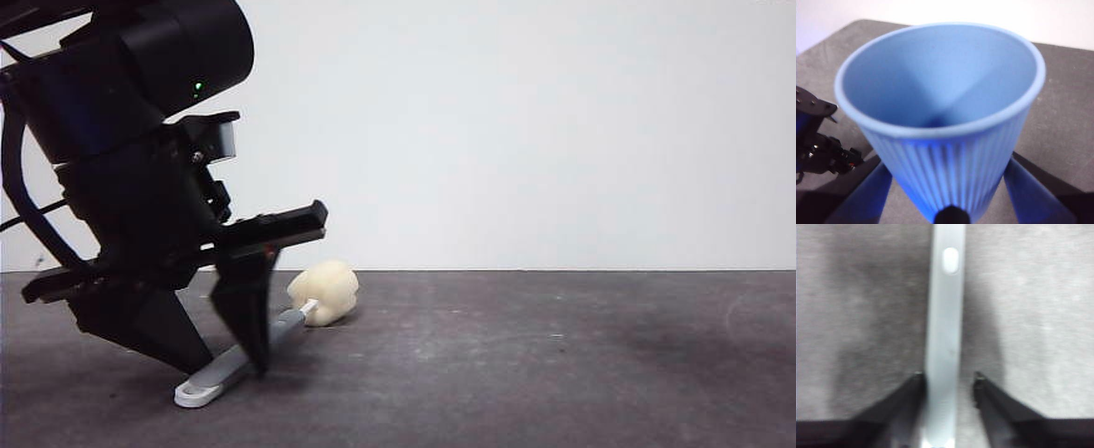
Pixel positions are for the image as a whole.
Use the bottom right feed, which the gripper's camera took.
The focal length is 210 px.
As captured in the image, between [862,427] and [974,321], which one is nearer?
[862,427]

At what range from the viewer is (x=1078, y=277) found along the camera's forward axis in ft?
0.576

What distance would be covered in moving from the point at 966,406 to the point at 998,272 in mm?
99

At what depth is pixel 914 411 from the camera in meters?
0.110

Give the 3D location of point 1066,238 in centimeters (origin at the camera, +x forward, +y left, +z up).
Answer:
(17.8, -9.9, 8.2)

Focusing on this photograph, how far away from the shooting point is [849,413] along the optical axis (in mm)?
122

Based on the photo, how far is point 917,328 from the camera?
0.138 m

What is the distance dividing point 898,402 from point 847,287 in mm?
82

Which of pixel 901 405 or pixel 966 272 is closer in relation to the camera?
pixel 901 405

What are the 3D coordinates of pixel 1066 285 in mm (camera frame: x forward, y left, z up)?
(172, -95, 41)

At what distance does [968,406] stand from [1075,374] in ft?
0.294

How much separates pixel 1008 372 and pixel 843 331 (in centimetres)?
11.1

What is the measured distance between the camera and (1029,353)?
155 millimetres

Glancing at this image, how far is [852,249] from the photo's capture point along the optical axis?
0.443ft

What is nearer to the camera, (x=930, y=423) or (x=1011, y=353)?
(x=930, y=423)

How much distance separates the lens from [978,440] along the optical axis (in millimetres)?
138

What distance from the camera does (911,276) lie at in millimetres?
142
